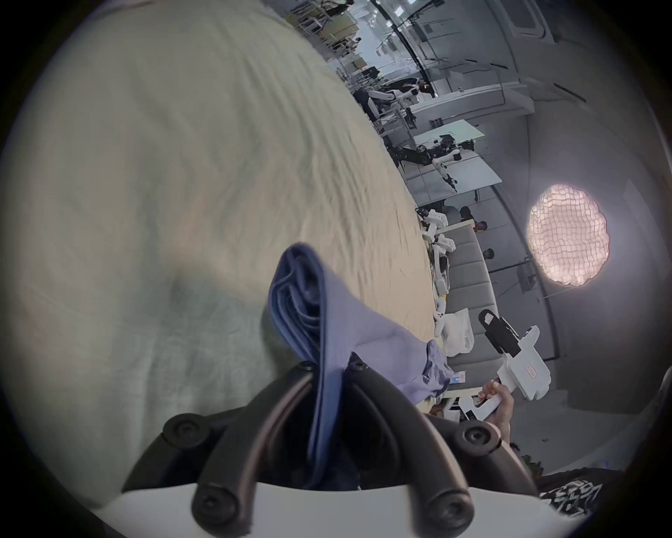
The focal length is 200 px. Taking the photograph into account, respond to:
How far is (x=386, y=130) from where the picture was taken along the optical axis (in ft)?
10.276

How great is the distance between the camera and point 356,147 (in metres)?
0.411

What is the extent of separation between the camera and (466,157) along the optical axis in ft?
8.927

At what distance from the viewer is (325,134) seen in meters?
0.279

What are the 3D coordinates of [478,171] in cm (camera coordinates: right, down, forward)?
(227.9, -157.3, 239.8)

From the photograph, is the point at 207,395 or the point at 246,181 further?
the point at 246,181

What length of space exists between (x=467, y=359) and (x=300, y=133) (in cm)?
126.2

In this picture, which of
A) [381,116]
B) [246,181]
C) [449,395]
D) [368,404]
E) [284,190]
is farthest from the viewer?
[381,116]

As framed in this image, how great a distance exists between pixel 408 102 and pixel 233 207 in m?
4.173

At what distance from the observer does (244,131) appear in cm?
13.8

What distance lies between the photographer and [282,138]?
183 mm

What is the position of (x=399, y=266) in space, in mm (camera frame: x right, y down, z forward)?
(144, -8, 443)

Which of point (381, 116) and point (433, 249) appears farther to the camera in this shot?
point (381, 116)

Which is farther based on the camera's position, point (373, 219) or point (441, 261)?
point (441, 261)

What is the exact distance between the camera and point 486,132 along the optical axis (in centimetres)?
420.1

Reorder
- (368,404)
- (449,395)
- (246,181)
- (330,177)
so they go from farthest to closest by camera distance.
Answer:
(449,395)
(330,177)
(246,181)
(368,404)

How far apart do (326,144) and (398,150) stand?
2690 millimetres

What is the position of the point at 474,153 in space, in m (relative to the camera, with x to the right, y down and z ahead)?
(2.538, -2.148, 2.660)

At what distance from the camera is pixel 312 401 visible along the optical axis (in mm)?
76

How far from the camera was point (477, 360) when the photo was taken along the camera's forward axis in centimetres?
86.8

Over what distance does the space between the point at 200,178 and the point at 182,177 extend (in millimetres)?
13

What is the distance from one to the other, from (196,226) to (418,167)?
4.200 meters

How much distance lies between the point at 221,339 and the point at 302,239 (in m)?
0.113
